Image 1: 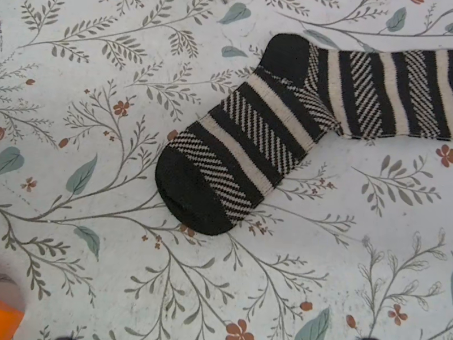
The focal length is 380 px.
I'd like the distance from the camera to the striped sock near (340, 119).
roughly 31 cm
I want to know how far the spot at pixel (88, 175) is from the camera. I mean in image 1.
roughly 29 cm
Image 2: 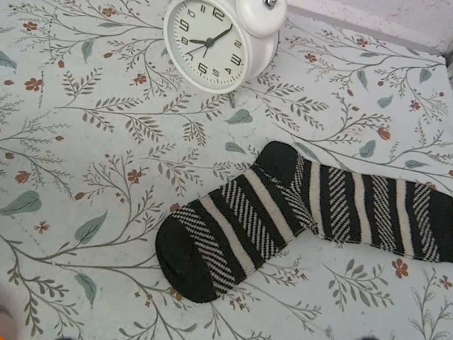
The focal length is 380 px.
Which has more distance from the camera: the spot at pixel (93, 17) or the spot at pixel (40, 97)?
the spot at pixel (93, 17)
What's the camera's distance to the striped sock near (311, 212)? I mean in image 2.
roughly 37 cm
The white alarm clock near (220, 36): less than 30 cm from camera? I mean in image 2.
no
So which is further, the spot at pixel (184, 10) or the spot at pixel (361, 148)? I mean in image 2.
the spot at pixel (361, 148)
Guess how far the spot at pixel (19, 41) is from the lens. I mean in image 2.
roughly 40 cm
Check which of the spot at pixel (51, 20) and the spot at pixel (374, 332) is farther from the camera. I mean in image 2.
the spot at pixel (51, 20)
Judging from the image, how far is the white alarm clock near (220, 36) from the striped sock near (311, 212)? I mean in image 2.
roughly 18 cm
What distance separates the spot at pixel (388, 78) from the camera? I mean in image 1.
roughly 32 cm
